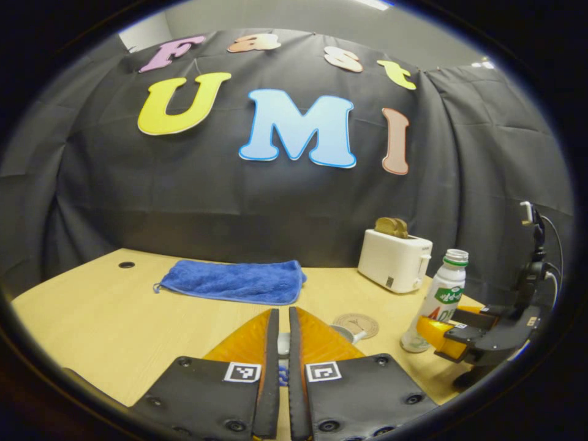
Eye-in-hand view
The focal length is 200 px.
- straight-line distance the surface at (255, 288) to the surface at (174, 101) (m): 0.78
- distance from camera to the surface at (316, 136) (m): 0.62
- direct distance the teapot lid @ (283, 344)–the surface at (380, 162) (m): 0.75
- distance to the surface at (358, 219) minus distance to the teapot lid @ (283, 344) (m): 0.60
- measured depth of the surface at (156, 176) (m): 0.54
